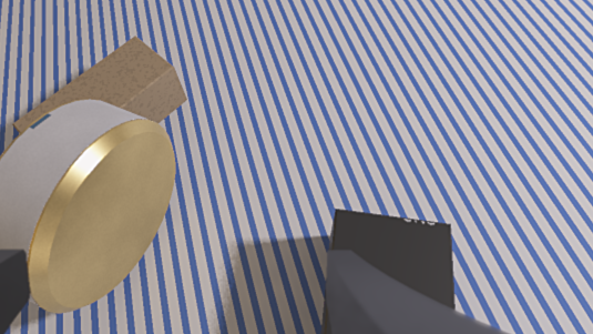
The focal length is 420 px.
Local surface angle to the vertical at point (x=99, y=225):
0°
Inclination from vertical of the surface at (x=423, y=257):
90°
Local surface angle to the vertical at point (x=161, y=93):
0°
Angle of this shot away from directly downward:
26°
